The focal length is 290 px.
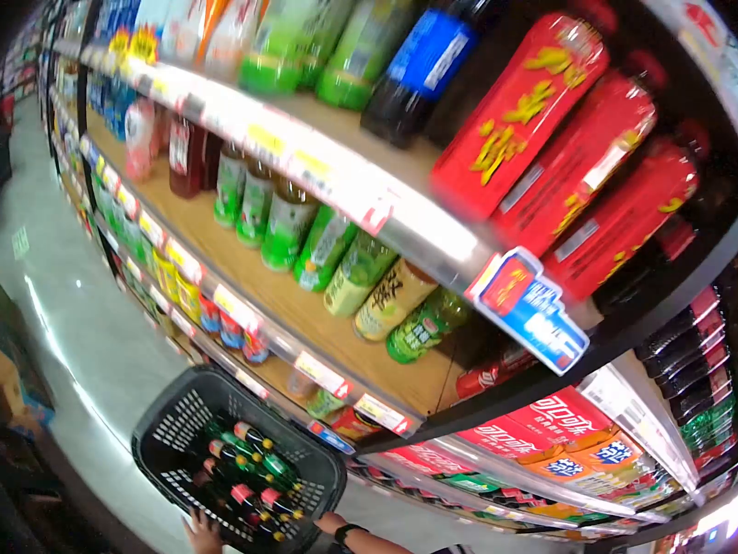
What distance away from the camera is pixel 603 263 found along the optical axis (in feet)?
0.612

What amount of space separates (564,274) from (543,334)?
5.9cm

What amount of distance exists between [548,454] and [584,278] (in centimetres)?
39.5

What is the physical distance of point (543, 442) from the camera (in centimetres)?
34.8

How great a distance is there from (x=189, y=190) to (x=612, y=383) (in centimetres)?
73.6

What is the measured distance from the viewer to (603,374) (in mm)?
212

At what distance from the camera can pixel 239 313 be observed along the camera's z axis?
1.369 ft

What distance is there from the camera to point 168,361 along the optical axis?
1074mm

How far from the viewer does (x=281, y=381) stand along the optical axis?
63.6 centimetres

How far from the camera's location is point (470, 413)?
36.4 centimetres

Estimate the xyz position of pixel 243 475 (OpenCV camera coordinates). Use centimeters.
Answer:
(-41.9, 64.3, 69.4)

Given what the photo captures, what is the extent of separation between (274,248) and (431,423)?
14.91 inches

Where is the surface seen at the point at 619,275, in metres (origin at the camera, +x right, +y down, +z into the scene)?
(0.332, -0.004, 0.268)

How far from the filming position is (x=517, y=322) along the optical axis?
0.704ft

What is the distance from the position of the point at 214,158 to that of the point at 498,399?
2.052 ft

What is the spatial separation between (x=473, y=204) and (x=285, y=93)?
21.6cm

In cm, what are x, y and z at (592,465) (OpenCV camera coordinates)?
(43.8, 37.0, 33.0)

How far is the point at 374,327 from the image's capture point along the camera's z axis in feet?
1.418
